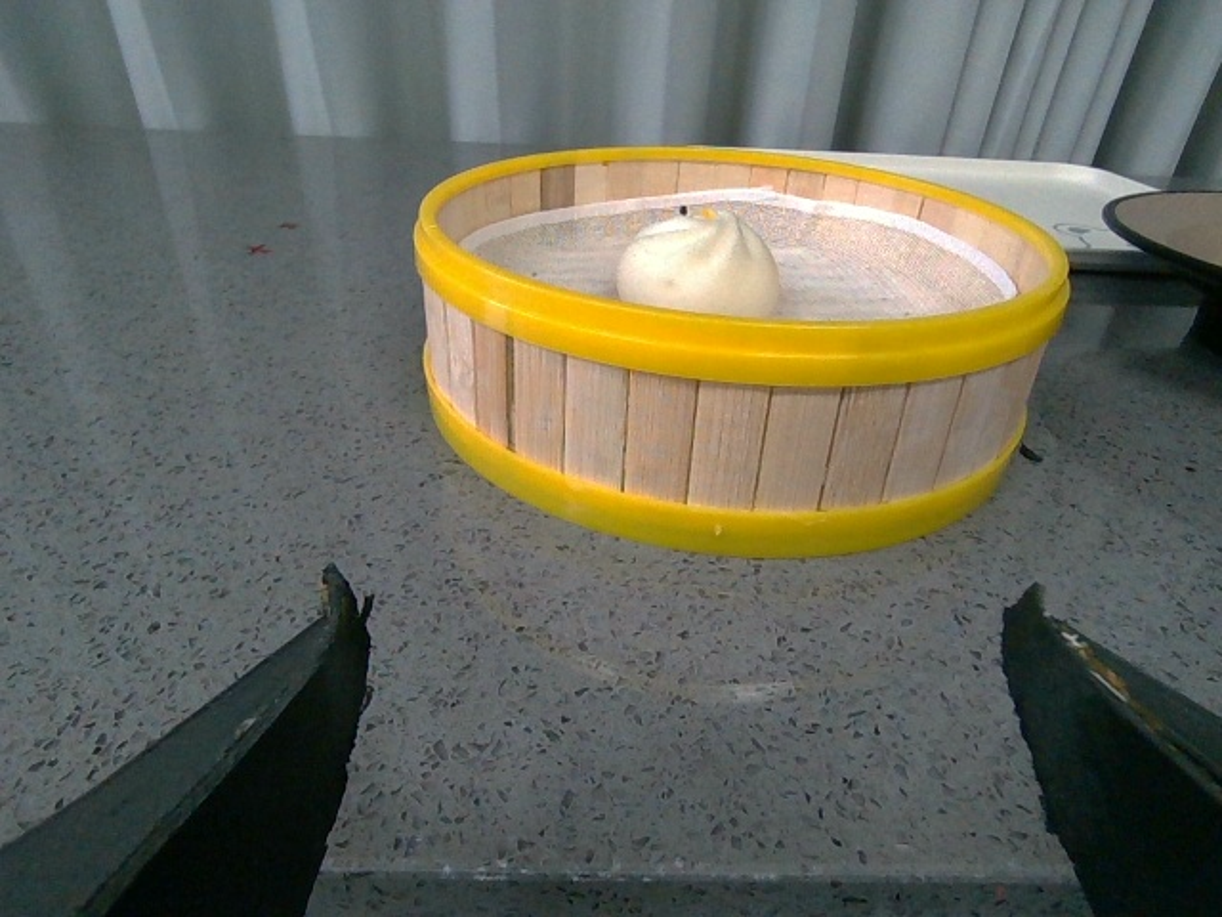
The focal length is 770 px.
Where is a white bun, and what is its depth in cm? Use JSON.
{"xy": [701, 264], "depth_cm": 25.0}
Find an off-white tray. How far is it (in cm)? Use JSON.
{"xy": [1070, 191], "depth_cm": 64.4}
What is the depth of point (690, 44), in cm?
66.8
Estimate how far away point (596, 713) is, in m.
0.161
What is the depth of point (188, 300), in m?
0.346
